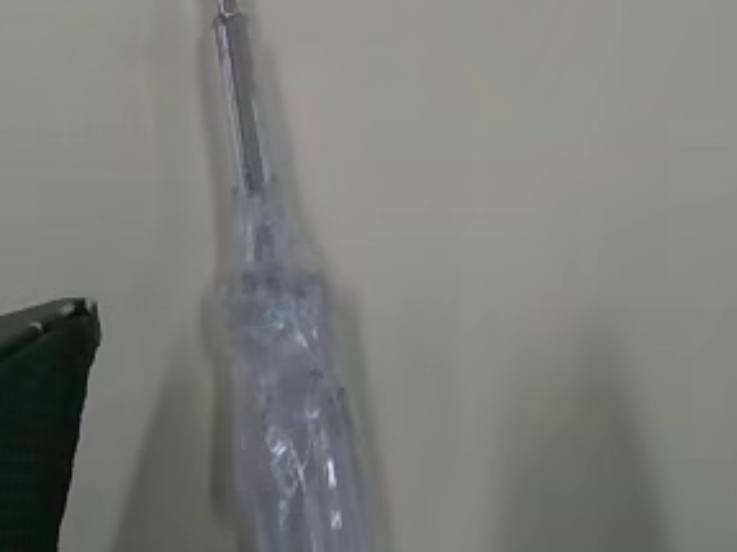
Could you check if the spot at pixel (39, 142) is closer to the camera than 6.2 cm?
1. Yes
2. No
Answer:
2.
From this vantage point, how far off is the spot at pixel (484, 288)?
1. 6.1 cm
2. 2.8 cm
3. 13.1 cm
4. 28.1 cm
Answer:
3.
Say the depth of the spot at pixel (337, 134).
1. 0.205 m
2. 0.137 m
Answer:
2.
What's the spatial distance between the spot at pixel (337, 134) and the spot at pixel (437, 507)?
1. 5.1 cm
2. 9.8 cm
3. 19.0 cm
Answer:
1.
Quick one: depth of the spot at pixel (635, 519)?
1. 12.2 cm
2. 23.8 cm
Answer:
1.
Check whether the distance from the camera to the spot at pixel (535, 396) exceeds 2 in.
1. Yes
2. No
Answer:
1.
